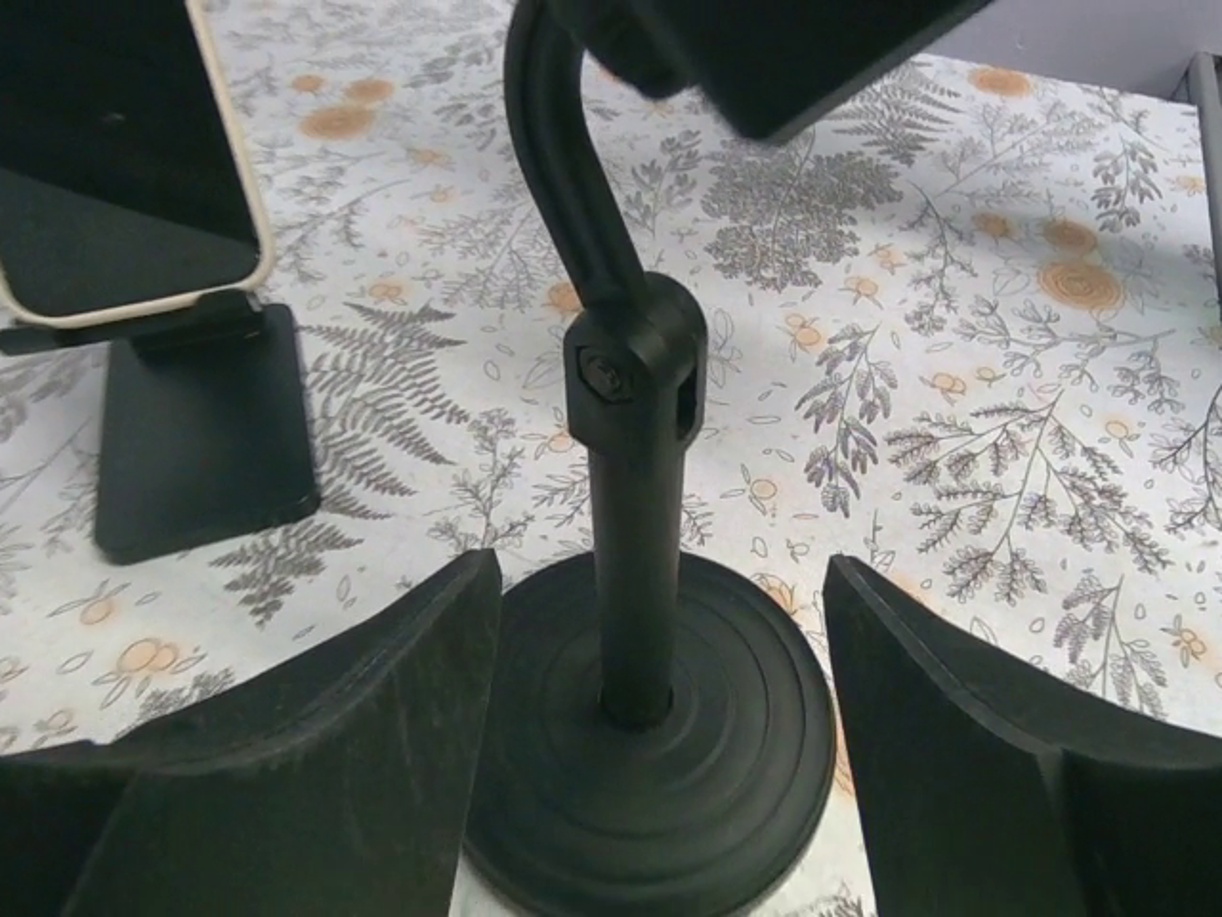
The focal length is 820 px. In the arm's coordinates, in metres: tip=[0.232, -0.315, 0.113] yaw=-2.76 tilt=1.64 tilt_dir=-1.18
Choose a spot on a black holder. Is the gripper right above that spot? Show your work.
Black holder: at (653, 768)
Where the gripper would land: (654, 778)
Offset right in the picture ≈ 0.000 m
Offset up in the picture ≈ 0.002 m
Picture right, in the arm's axes = (cos(yaw), sin(yaw)) = (cos(-2.76), sin(-2.76)) = (-0.928, -0.372)
Picture up, in the arm's axes = (-sin(yaw), cos(yaw)) = (0.372, -0.928)
Move = offset right × picture right + offset up × picture up = 0.000 × (-0.928, -0.372) + 0.002 × (0.372, -0.928) = (0.001, -0.002) m
New position = tip + move = (0.232, -0.315) + (0.001, -0.002) = (0.233, -0.317) m
Length of the move = √(0.001² + (-0.002)²) = 0.002 m
Lined up (within 0.02 m)? 0.002 < 0.02, so yes
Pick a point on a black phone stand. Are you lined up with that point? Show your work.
Black phone stand: at (210, 482)
Where the gripper would land: (654, 778)
Offset right in the picture ≈ -0.155 m
Offset up in the picture ≈ 0.099 m
Picture right, in the arm's axes = (cos(yaw), sin(yaw)) = (cos(-2.76), sin(-2.76)) = (-0.928, -0.372)
Picture up, in the arm's axes = (-sin(yaw), cos(yaw)) = (0.372, -0.928)
Move = offset right × picture right + offset up × picture up = -0.155 × (-0.928, -0.372) + 0.099 × (0.372, -0.928) = (0.181, -0.034) m
New position = tip + move = (0.232, -0.315) + (0.181, -0.034) = (0.413, -0.349) m
Length of the move = √(0.181² + (-0.034)²) = 0.184 m
Lined up (within 0.02 m)? 0.184 ≥ 0.02, so no
